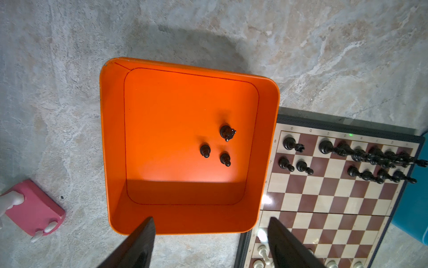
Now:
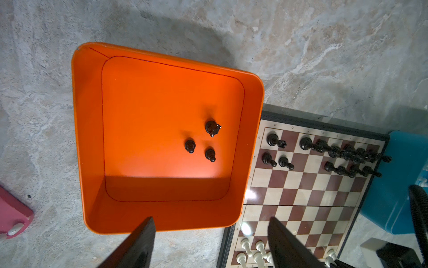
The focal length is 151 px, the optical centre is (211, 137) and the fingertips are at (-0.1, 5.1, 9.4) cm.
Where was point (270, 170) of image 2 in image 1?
[287, 174]
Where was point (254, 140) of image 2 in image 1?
[270, 144]
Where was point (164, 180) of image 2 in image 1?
[181, 184]
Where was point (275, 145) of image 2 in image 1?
[292, 149]
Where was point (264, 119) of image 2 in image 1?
[280, 122]
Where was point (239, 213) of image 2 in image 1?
[256, 218]
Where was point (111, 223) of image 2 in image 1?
[131, 224]
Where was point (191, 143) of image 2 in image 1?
[206, 148]
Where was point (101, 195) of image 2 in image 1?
[123, 197]
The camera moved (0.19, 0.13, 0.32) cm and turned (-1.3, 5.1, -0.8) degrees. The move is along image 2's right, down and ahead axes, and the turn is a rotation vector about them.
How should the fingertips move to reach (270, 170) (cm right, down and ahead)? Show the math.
Match in image 1: (287, 174)
Lens distortion: small
Corrected for the turn = (287, 174) rotated by (1.3, -5.1, 0.8) degrees = (270, 170)
Shift in x = 270 - 270 = 0 px, too small to triangulate
Estimated depth ≈ 24.5 cm
Right of the camera ≈ 9.6 cm
Down from the camera ≈ 4.9 cm
From the fingertips = (right, down, depth) - fingertips = (9.6, 4.9, 24.5) - (-0.1, 5.1, 9.4) = (9.7, -0.2, 15.1) cm
Is that point where the fingertips would close? no
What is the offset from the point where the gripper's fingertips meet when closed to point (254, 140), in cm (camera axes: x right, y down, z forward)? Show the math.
Match in image 1: (270, 144)
Lens distortion: small
Corrected for the turn = (270, 144) rotated by (1.3, -5.1, 0.8) degrees = (255, 141)
Shift in x = 255 - 254 = 1 px, too small to triangulate
Estimated depth ≈ 17.7 cm
Right of the camera = (x - centre x) × depth / focal length = (254 - 211) × 17.7 / 151 = 5.0 cm
Down from the camera = (y - centre y) × depth / focal length = (140 - 137) × 17.7 / 151 = 0.4 cm
From the fingertips = (right, down, depth) - fingertips = (5.0, 0.4, 17.7) - (-0.1, 5.1, 9.4) = (5.1, -4.7, 8.3) cm
Is that point where the fingertips would close? no
